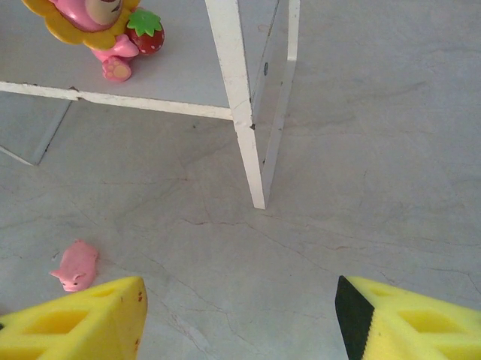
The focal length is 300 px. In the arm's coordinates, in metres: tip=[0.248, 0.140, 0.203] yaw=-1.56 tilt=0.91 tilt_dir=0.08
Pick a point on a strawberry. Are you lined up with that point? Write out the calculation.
Strawberry: at (144, 30)
Going straight down, the gripper lands at: (261, 310)
Gap right in the image ≈ -0.050 m
Gap up in the image ≈ 0.131 m
Image right, in the arm's axes = (cos(yaw), sin(yaw)) = (cos(-1.56), sin(-1.56)) = (0.011, -1.000)
Image up, in the arm's axes = (-sin(yaw), cos(yaw)) = (1.000, 0.011)
Move = gap right · image right + gap up · image up = -0.050 · (0.011, -1.000) + 0.131 · (1.000, 0.011) = (0.130, 0.051) m
Target = tip + move = (0.248, 0.140) + (0.130, 0.051) = (0.378, 0.191) m
Length of the move = √(0.130² + 0.051²) = 0.140 m
Lined up (within 0.02 m)? 0.140 ≥ 0.02, so no
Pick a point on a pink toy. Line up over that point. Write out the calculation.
Pink toy: at (76, 274)
Going straight down, the gripper lands at: (261, 310)
Gap right in the image ≈ -0.172 m
Gap up in the image ≈ 0.033 m
Image right, in the arm's axes = (cos(yaw), sin(yaw)) = (cos(-1.56), sin(-1.56)) = (0.011, -1.000)
Image up, in the arm's axes = (-sin(yaw), cos(yaw)) = (1.000, 0.011)
Move = gap right · image right + gap up · image up = -0.172 · (0.011, -1.000) + 0.033 · (1.000, 0.011) = (0.031, 0.172) m
Target = tip + move = (0.248, 0.140) + (0.031, 0.172) = (0.279, 0.312) m
Length of the move = √(0.031² + 0.172²) = 0.175 m
Lined up already (within 0.02 m)? 0.175 ≥ 0.02, so no
